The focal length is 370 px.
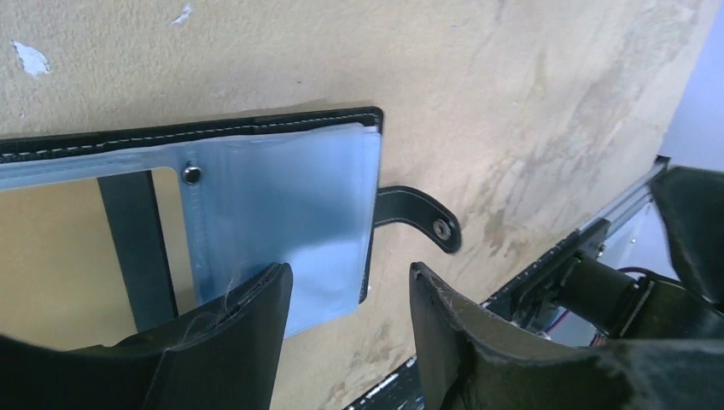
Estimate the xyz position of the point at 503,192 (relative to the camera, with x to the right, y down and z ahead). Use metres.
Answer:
(0.098, -0.011, 0.264)

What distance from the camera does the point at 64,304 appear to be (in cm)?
11.1

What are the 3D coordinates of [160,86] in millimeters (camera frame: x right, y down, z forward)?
(-59, -35, 104)

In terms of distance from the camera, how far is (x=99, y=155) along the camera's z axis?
3.77 inches

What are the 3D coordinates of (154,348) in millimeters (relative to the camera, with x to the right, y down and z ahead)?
(-37, 24, 63)

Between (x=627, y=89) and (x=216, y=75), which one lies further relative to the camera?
(x=627, y=89)

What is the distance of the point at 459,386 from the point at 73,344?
120mm

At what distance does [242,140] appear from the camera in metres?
0.119

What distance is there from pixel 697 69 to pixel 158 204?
0.622 m

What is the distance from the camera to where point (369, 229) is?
0.549 feet

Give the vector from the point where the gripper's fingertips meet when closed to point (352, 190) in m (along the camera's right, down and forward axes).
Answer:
(0.001, -0.032, 0.003)

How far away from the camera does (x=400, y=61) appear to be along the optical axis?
156 mm

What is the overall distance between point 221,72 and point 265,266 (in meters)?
0.072

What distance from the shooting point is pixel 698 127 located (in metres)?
0.484

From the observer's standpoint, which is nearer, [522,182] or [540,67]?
[540,67]

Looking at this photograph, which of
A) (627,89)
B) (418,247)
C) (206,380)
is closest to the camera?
(206,380)

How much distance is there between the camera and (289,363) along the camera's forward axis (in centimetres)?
19.0

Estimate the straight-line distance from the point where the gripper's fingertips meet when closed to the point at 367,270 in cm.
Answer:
3.9

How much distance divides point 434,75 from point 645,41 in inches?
10.82

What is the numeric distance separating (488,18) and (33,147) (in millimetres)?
186

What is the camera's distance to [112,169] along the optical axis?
0.321ft

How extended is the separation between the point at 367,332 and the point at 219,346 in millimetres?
161

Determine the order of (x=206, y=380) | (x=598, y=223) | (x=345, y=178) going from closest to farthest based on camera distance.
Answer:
1. (x=206, y=380)
2. (x=345, y=178)
3. (x=598, y=223)

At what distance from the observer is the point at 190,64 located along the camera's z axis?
0.106 metres

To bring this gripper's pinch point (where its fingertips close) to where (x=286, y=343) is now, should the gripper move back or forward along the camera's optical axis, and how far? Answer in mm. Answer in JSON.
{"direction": "forward", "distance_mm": 34}

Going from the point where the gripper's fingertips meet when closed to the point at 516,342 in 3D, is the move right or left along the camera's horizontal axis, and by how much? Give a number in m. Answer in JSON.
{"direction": "right", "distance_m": 0.036}

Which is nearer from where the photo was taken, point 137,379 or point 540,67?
point 137,379
